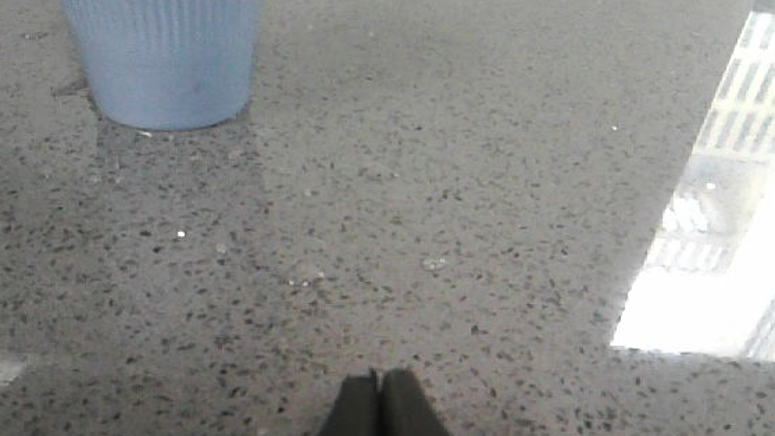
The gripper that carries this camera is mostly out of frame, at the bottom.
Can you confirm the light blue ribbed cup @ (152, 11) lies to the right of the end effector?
no

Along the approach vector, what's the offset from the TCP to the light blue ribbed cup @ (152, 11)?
Along the tool axis, the light blue ribbed cup @ (152, 11) sits beyond the tool tip by 13.1 cm.

